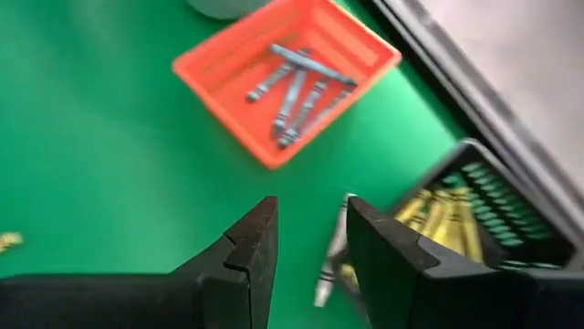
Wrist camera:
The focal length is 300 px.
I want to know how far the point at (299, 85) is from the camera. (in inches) Looks like 11.2 inches.
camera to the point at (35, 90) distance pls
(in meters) Roughly 0.264 meters from the viewpoint.
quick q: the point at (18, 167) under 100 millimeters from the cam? no
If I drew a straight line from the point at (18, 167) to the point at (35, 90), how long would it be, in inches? That's roughly 3.0 inches.
